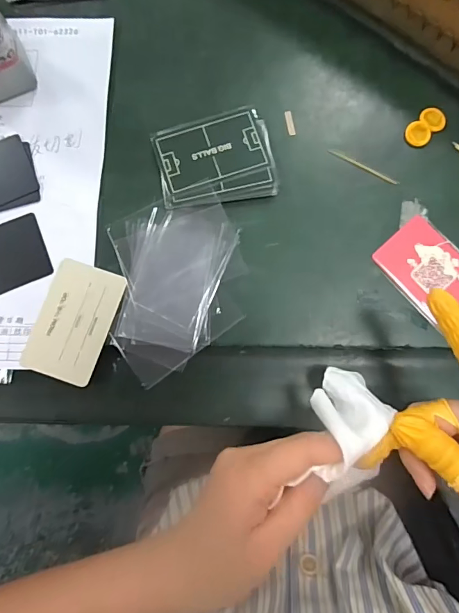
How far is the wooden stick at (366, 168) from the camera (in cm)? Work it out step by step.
Edge pixels: (328, 150), (397, 184)
Actual size ≈ 6.3 cm
Size in the image = √((397 − 328)² + (184 − 150)²) = 77 px
Focal length ≈ 410 px
Depth = focal length × actual size / size in the image = 410 × 6.3 / 77 = 33.5 cm
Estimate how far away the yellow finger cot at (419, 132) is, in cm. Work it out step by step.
Edge pixels: (404, 134), (432, 134)
Actual size ≈ 2.4 cm
Size in the image = 432 − 404 = 28 px
Depth = focal length × actual size / size in the image = 410 × 2.4 / 28 = 35.1 cm
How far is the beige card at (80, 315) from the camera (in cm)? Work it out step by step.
Edge pixels: (95, 268), (51, 378)
Actual size ≈ 8.9 cm
Size in the image = √((95 − 51)² + (378 − 268)²) = 118 px
Depth = focal length × actual size / size in the image = 410 × 8.9 / 118 = 30.9 cm
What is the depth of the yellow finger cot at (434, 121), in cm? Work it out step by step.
Edge pixels: (424, 109), (444, 129)
Actual size ≈ 2.4 cm
Size in the image = √((444 − 424)² + (129 − 109)²) = 28 px
Depth = focal length × actual size / size in the image = 410 × 2.4 / 28 = 35.1 cm
